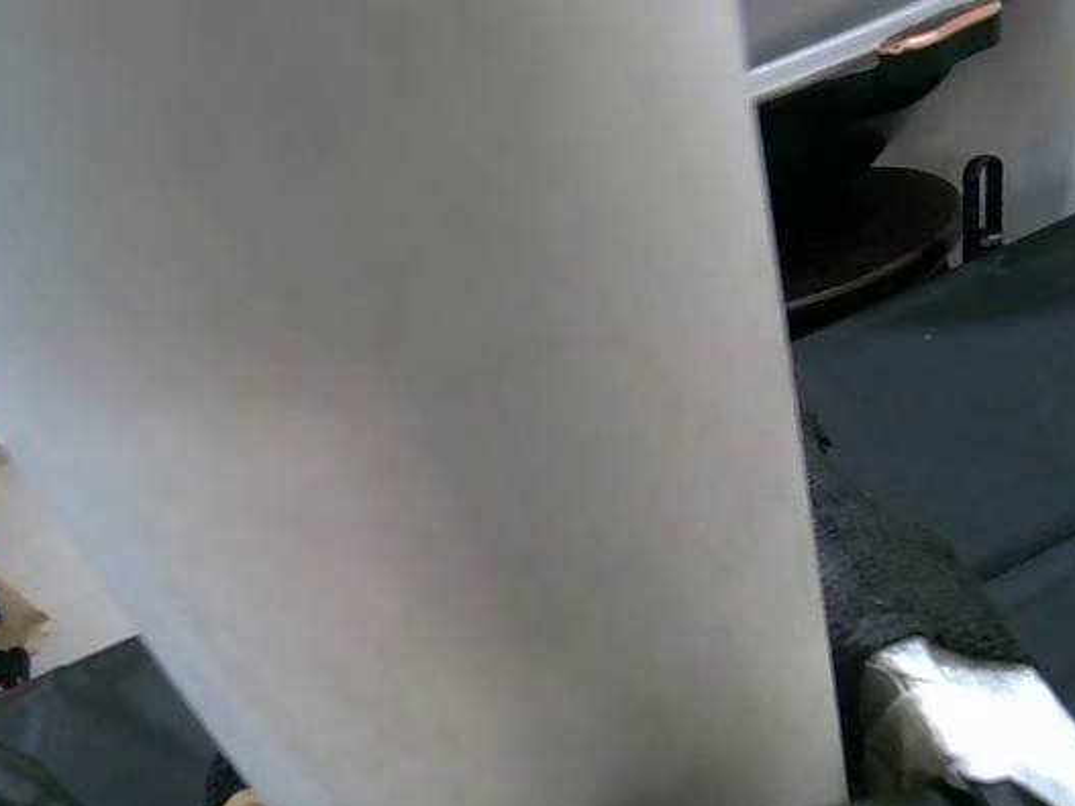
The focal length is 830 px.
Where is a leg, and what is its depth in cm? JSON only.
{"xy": [396, 407], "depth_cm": 4.9}
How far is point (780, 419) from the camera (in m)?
0.062
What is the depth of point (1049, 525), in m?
0.275
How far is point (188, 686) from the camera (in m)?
0.064
